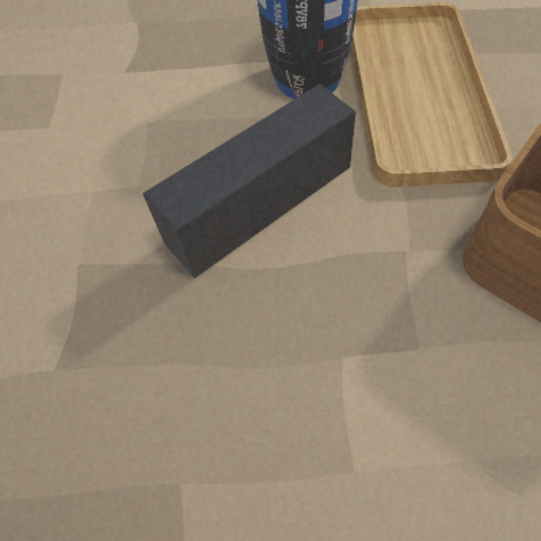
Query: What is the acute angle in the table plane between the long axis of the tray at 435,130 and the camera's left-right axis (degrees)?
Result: 88
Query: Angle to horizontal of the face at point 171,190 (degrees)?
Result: 0
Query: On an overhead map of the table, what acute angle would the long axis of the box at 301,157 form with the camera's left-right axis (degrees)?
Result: 40
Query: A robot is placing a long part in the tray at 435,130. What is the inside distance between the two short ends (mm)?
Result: 158
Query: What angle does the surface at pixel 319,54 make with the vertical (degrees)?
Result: 4
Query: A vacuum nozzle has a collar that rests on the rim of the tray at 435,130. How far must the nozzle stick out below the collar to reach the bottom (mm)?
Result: 10
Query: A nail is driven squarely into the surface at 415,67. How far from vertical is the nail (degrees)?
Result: 0
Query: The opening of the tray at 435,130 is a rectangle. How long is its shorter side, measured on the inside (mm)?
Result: 77
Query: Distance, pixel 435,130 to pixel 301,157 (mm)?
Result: 110
